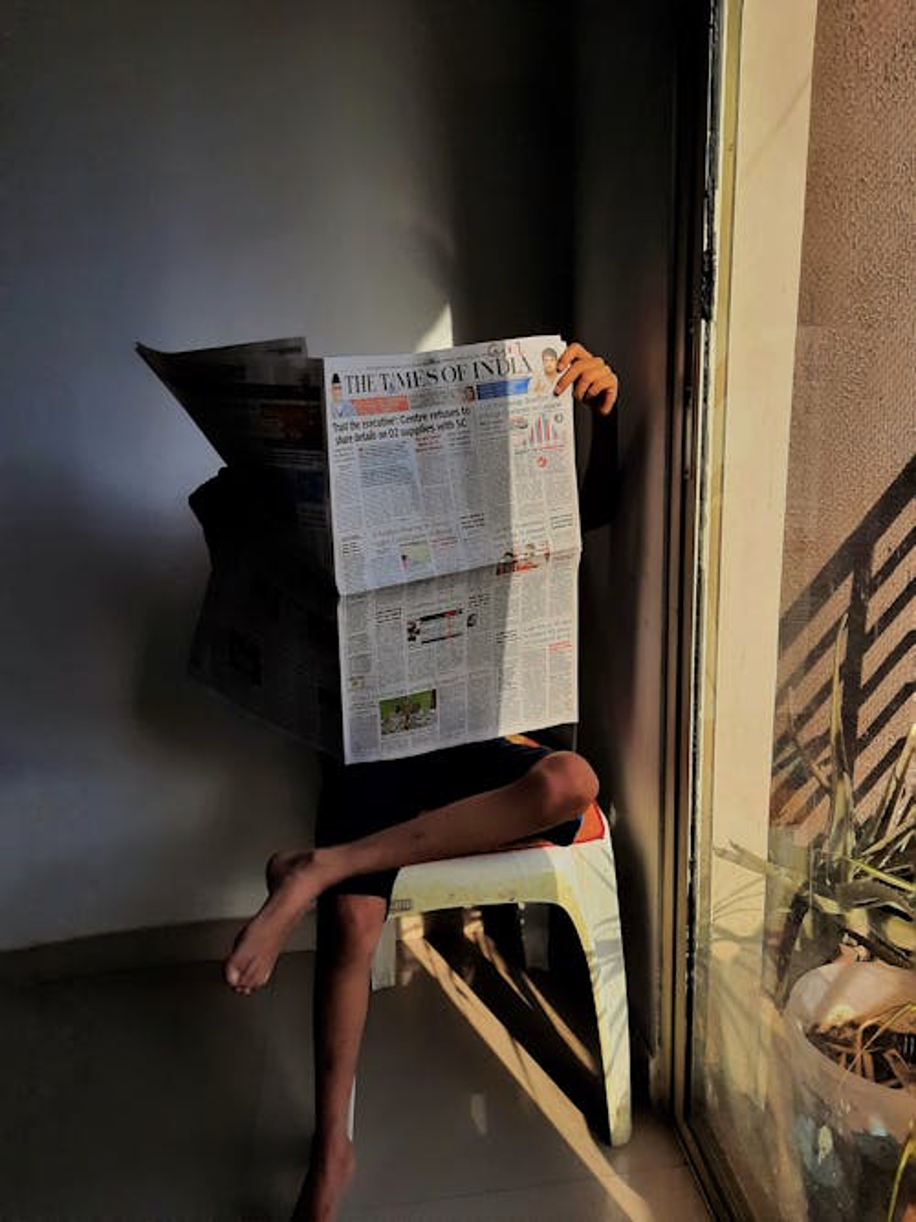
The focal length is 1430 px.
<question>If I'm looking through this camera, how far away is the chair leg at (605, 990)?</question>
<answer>The image puts the chair leg at (605, 990) at a depth of 2.01 m.</answer>
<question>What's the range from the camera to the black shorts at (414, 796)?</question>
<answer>Measured from the camera, the black shorts at (414, 796) are 1.98 m away.</answer>
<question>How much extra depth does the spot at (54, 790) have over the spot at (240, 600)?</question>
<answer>From the camera, the spot at (54, 790) is more distant than the spot at (240, 600) by 0.37 m.</answer>
